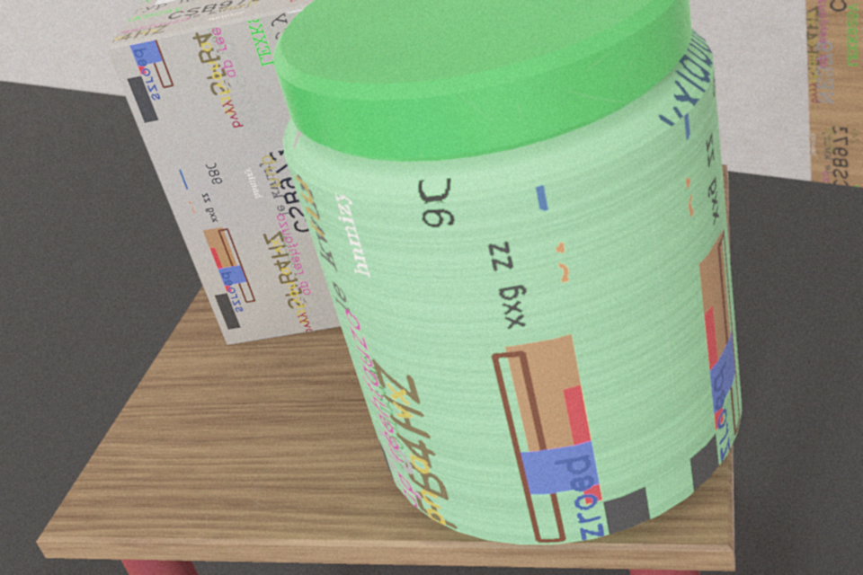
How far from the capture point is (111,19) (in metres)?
3.992

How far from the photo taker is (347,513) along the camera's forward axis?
0.259m

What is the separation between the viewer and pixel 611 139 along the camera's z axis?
18.4 cm

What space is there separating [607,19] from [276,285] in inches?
6.33

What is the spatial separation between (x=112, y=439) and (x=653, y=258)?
0.575ft

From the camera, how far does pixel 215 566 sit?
1.431ft

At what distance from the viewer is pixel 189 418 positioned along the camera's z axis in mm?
304

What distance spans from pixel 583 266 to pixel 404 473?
0.076m

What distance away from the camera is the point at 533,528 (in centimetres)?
22.7

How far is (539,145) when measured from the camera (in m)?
0.183

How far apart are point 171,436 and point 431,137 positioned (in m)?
0.154

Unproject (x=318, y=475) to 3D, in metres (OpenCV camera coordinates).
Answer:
(-0.029, 0.048, 0.272)

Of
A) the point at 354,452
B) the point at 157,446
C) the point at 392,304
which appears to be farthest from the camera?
the point at 157,446

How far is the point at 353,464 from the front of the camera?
0.273 metres

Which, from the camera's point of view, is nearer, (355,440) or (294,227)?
(355,440)

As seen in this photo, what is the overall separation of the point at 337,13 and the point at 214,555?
0.442 feet

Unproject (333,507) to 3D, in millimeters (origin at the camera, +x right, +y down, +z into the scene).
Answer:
(-24, 53, 262)

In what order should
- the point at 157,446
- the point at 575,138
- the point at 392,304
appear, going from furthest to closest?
the point at 157,446 > the point at 392,304 > the point at 575,138

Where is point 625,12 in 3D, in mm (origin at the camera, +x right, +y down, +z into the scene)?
(33, -47, 183)

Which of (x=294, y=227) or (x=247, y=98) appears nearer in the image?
(x=247, y=98)

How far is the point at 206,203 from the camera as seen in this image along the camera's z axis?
0.991 feet

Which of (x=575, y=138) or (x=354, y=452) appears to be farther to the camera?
(x=354, y=452)

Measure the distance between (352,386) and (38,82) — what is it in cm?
357.7
